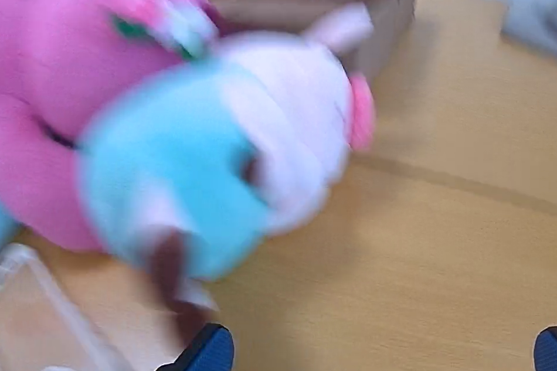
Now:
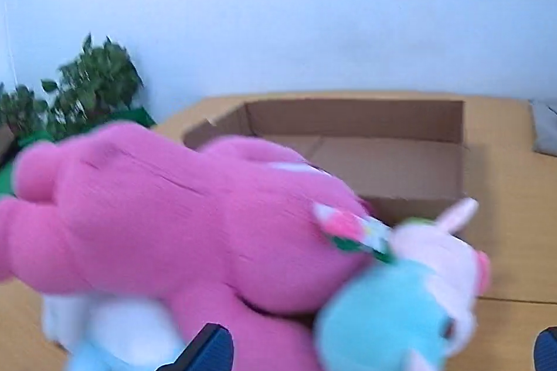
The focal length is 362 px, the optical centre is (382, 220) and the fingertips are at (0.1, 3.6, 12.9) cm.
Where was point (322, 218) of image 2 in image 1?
out of view
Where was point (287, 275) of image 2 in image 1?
[71, 80]
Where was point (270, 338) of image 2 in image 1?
[52, 170]
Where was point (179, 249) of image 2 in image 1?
out of view
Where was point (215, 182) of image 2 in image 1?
out of view
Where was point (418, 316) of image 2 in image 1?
[195, 135]
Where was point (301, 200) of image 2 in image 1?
out of view
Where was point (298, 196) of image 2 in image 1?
out of view
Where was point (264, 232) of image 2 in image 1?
[58, 26]
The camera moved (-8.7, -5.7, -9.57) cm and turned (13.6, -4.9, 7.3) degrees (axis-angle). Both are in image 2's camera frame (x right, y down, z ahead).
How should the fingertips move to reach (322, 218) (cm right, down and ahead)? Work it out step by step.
Same point in image 1: out of view, so can't triangulate
Depth by eye ≈ 24.6 cm
Right of the camera = (x − centre x) × depth / focal length = (322 − 382) × 24.6 / 362 = -4.1 cm
Down from the camera = (y − centre y) × depth / focal length = (218 − 220) × 24.6 / 362 = -0.1 cm
From the fingertips = (right, down, depth) − fingertips = (-4.1, -0.1, 24.6) − (0.1, 3.6, 12.9) = (-4.2, -3.7, 11.7) cm
If I closed now, would that point be between the fingertips? no
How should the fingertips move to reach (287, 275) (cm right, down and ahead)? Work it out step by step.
Same point in image 1: (71, 80)
Lens distortion: too large to triangulate
Depth by eye ≈ 24.2 cm
Right of the camera ≈ -6.5 cm
Down from the camera ≈ 3.8 cm
From the fingertips = (right, down, depth) − fingertips = (-6.5, 3.8, 24.2) − (0.1, 3.6, 12.9) = (-6.6, 0.2, 11.3) cm
If I closed now, would that point be between the fingertips? no
